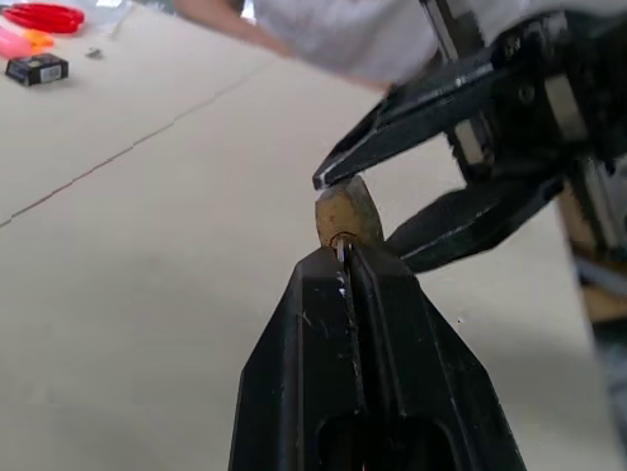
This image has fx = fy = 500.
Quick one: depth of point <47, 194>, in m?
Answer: 0.295m
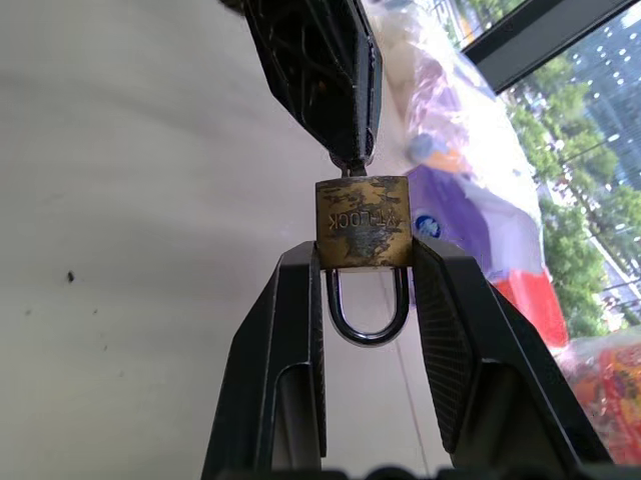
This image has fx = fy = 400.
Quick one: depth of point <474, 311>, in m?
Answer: 0.066m
